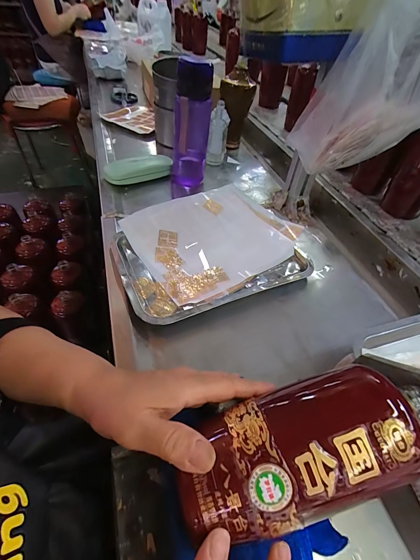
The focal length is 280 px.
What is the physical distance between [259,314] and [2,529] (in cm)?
33.5

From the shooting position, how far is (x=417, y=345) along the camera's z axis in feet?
1.114

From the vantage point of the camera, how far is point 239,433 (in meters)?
0.189

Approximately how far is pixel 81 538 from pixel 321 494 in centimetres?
24.4

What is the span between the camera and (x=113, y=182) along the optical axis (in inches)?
22.96

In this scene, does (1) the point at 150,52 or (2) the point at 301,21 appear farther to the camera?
(1) the point at 150,52

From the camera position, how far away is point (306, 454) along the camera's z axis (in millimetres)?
173

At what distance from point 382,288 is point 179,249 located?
37.3 centimetres

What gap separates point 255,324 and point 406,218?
16.70 inches

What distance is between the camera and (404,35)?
296 mm

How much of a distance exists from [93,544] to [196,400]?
19.8cm

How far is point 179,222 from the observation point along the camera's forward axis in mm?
506

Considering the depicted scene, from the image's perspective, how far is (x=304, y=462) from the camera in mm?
172

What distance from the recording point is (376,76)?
0.333 metres

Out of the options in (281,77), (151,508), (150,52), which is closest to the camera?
(151,508)

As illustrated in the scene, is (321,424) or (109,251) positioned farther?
(109,251)

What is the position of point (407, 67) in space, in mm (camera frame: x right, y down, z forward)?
(218, -235, 308)

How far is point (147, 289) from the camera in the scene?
0.411m

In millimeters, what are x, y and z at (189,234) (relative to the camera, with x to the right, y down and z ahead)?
(-36, -82, 498)

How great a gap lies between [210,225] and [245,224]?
72mm

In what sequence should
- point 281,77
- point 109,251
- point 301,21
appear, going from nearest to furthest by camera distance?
point 301,21 → point 109,251 → point 281,77

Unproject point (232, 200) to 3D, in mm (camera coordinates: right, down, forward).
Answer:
(46, -165, 578)

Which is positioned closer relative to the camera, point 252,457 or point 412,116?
point 252,457
